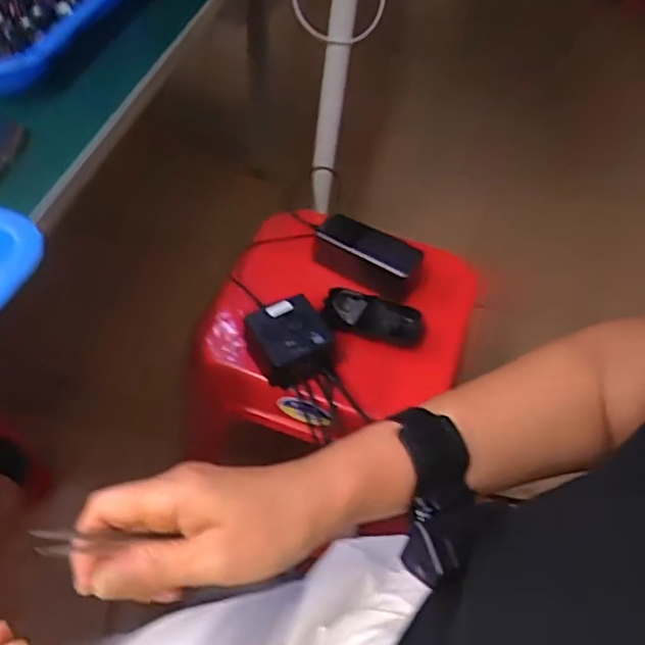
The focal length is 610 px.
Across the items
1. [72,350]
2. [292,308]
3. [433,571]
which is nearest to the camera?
[433,571]

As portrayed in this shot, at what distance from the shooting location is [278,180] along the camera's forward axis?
151.2cm

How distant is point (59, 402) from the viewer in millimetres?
1118

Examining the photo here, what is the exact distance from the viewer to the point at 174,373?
3.843ft

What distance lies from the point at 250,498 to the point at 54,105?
440 millimetres

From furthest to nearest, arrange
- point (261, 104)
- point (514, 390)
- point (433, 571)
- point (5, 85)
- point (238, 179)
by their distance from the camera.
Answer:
point (238, 179) → point (261, 104) → point (5, 85) → point (514, 390) → point (433, 571)

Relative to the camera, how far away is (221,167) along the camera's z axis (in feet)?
4.781

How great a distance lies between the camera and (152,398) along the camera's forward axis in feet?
3.897

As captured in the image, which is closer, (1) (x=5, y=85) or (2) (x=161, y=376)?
(1) (x=5, y=85)

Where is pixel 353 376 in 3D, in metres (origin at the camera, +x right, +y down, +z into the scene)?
(0.034, 0.058, 0.662)

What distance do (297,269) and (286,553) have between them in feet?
1.663

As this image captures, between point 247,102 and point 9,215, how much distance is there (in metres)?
1.023

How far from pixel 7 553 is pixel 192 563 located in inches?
14.79

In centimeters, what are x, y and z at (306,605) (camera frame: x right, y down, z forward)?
(-1.1, 19.3, 41.8)

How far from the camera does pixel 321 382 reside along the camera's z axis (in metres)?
0.630

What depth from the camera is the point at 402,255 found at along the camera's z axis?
68.5 cm

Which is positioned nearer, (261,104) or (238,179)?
(261,104)

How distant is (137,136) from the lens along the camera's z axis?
4.447ft

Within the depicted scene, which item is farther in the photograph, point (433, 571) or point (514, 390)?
point (514, 390)

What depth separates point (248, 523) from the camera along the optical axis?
0.306m

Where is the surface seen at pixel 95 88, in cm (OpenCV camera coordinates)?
(-23.3, -24.0, 62.8)

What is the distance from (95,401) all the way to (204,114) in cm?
64.4

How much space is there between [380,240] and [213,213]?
0.963m
